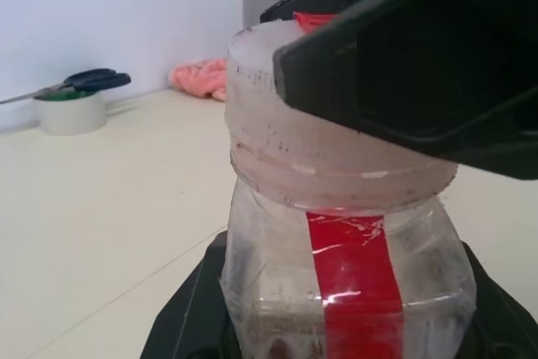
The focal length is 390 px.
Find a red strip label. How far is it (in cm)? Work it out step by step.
Pixel: (358, 286)
Endpoints: (326, 326), (402, 317)
Span in pixels = sqrt((402 - 326)**2 + (326 - 317)**2) = 77 px
Real span ~ 1.1 cm
Distance from the camera = focal length * real span / span in pixels = 390 * 1.1 / 77 = 5.6 cm
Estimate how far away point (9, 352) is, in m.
0.222
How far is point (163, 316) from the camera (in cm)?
6.6
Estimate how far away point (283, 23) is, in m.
0.066
